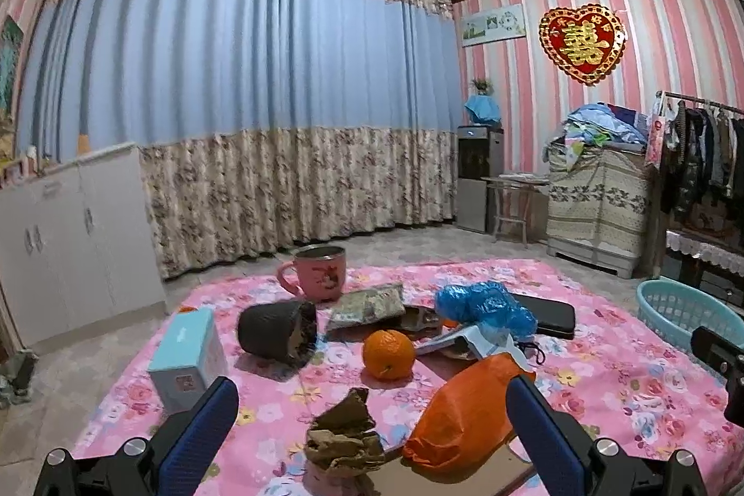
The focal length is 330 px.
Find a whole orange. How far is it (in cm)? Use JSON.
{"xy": [389, 355], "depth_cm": 30.1}
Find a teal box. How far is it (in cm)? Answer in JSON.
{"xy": [189, 358], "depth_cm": 22.7}
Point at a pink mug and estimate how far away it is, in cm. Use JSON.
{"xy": [318, 265], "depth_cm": 45.6}
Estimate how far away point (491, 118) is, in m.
2.638
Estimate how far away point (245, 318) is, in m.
0.333
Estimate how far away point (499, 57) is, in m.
2.434
